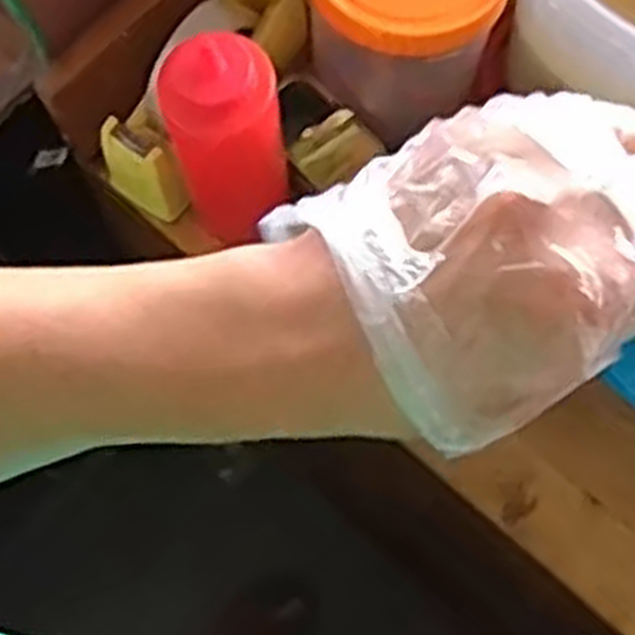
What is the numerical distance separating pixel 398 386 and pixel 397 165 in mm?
69

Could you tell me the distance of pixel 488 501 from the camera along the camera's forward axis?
70.2cm

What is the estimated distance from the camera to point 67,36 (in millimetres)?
689

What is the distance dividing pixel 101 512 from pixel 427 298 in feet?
4.237

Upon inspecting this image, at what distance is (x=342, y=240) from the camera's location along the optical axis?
303 mm

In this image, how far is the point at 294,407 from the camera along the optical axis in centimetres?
31.4

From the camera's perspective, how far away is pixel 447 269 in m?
0.280

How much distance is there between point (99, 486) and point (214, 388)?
123.9cm

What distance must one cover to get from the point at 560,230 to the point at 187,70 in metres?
0.330

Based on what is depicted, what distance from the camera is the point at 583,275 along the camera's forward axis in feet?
0.879

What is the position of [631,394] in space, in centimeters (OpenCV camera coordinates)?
(20.7, 5.0, 70.0)

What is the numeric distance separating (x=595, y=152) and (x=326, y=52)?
0.491 meters

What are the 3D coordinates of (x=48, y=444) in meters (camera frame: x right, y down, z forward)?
(-0.081, 0.037, 0.334)

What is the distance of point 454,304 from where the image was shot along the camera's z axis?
0.278m

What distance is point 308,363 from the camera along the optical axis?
0.301 metres

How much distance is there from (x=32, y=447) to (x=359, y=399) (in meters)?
0.101

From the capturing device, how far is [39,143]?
2.590ft

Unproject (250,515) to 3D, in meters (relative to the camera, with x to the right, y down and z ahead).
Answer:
(-0.089, 0.270, 1.517)
